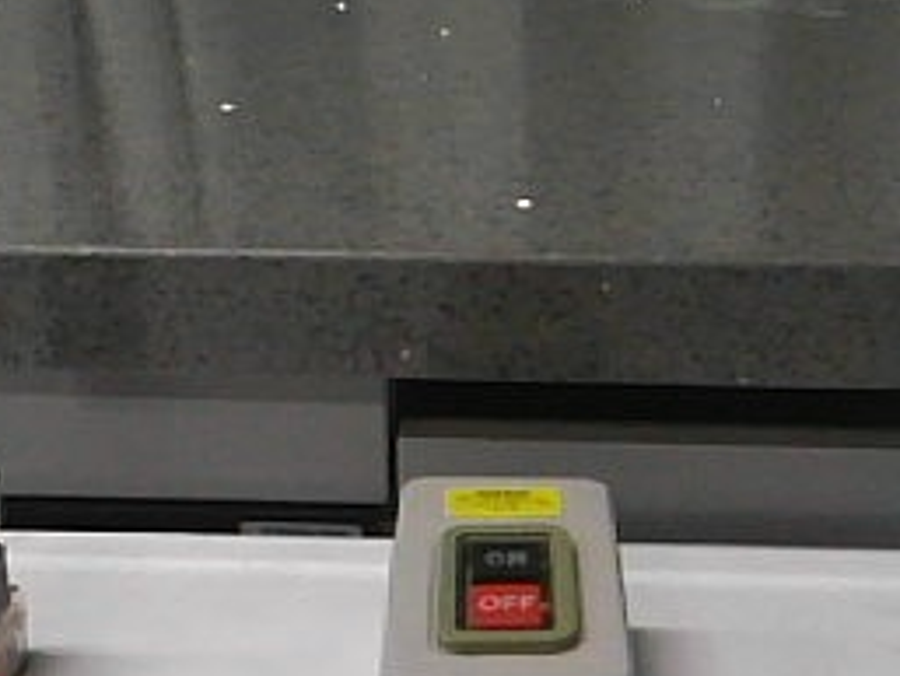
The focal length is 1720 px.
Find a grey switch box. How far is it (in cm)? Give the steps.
Pixel: (506, 618)
Endpoints: (383, 667), (632, 667)
Size in pixels = 632 - 383 = 249 px
Actual size ≈ 5.5 cm
Depth = focal length × actual size / size in pixels = 1720 × 5.5 / 249 = 38.0 cm
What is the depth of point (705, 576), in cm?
51.4
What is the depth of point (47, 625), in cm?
49.6
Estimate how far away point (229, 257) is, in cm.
49.6
